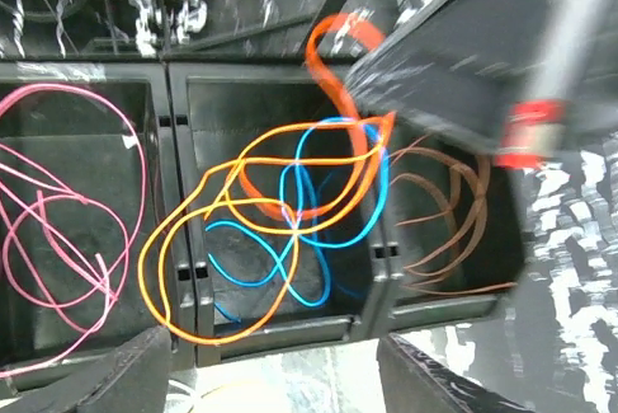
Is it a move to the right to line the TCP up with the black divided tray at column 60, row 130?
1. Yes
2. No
2
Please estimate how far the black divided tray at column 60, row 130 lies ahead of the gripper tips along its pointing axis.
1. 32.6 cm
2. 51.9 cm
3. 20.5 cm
3
